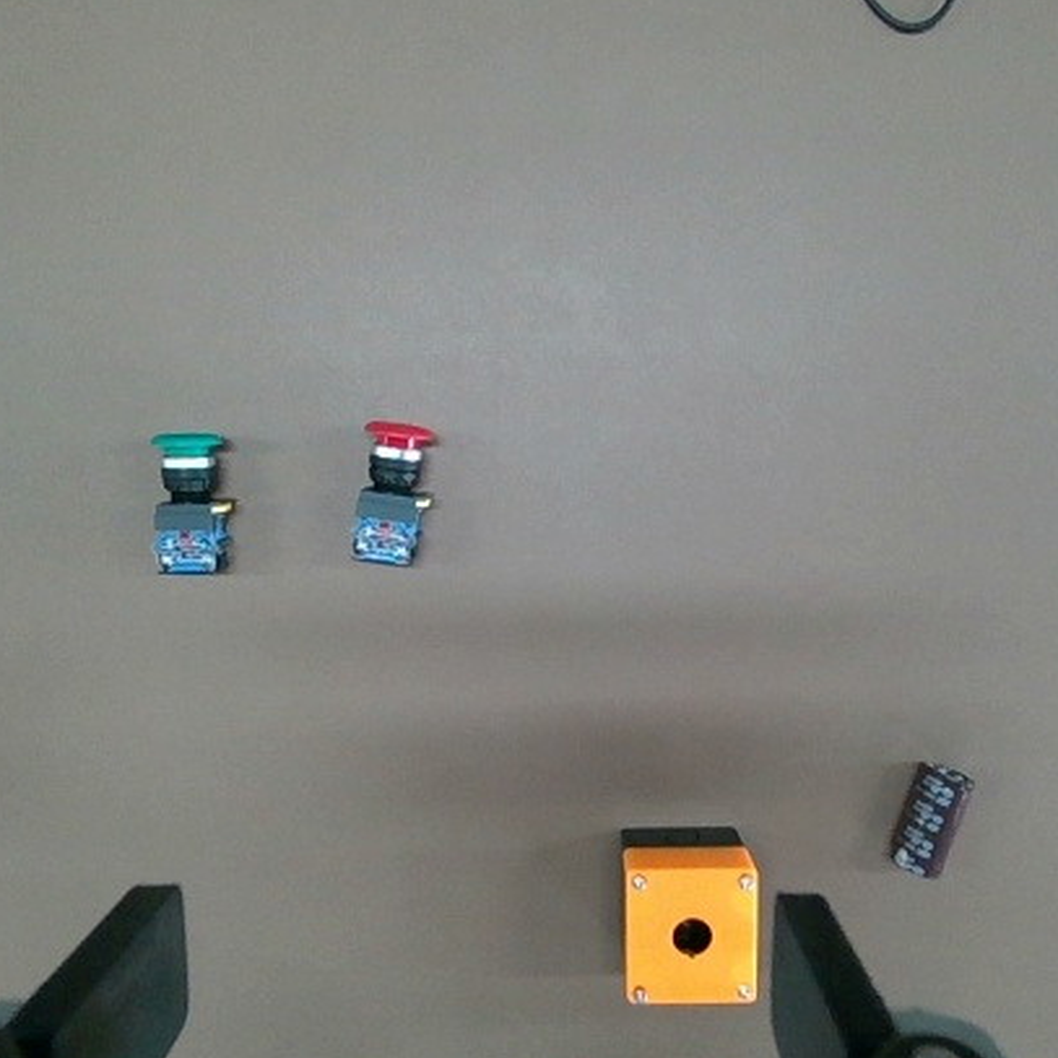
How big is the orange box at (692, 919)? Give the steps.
Physical span ≈ 9.6 cm
Edge pixels: (690, 827), (695, 1001)
Apparent span = √((695 − 690)² + (1001 − 827)²) = 174 px
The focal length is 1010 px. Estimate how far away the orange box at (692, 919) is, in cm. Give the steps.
Distance = focal length × physical span ÷ apparent span = 1010 × 9.6 ÷ 174 = 55.7 cm
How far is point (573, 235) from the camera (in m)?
0.572
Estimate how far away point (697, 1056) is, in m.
0.626
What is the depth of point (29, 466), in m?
0.587
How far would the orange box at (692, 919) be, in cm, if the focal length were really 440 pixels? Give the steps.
Distance = focal length × physical span ÷ apparent span = 440 × 9.6 ÷ 174 = 24.3 cm
